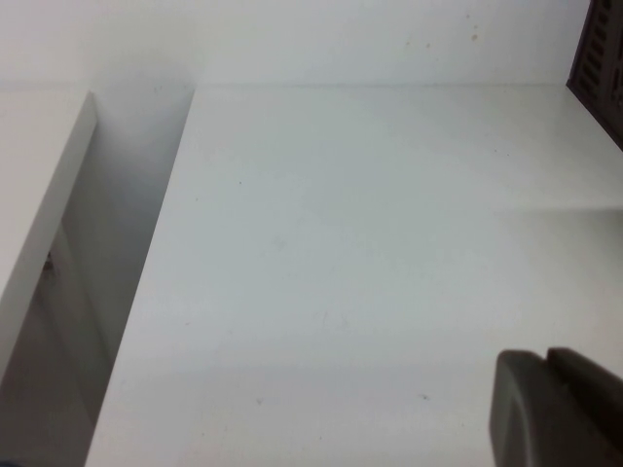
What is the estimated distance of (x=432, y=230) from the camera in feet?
1.385

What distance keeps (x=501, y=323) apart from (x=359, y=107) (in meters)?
0.291

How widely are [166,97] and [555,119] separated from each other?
1.241ft

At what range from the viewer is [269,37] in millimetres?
559

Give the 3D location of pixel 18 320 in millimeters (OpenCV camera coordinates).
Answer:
(-186, 51, 381)

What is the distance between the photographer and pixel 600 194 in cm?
46.0

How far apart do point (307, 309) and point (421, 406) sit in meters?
0.090

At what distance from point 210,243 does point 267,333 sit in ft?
0.301

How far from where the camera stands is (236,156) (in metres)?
0.494

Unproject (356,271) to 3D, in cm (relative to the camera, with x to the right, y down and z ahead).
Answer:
(3.2, 2.0, 38.4)

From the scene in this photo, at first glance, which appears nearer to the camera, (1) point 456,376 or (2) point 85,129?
(1) point 456,376

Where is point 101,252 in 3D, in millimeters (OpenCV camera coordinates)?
(-255, 14, 731)

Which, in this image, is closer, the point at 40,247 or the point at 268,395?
the point at 268,395

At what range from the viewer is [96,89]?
0.593 m

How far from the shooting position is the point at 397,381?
314 millimetres

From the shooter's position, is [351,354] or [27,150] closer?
[351,354]

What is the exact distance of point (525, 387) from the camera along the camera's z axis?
0.310 ft

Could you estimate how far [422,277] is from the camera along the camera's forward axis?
0.381m

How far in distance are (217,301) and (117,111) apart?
0.334 meters

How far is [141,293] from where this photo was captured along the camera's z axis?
0.360 meters

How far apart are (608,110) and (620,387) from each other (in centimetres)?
51.7
